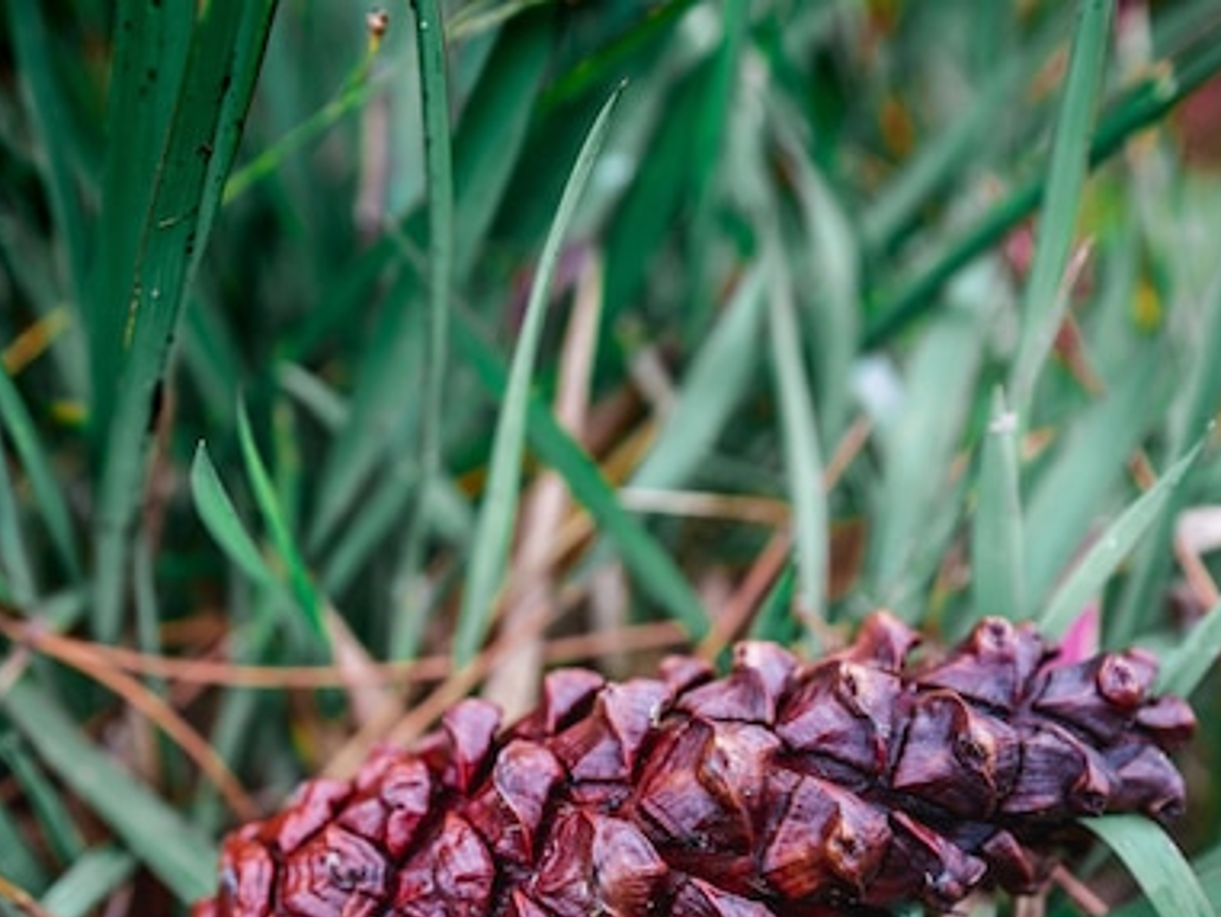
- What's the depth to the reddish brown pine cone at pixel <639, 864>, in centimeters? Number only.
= 19.4
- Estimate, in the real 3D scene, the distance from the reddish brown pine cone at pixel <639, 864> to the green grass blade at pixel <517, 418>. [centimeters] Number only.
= 6.4
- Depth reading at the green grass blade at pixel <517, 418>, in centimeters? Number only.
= 23.2
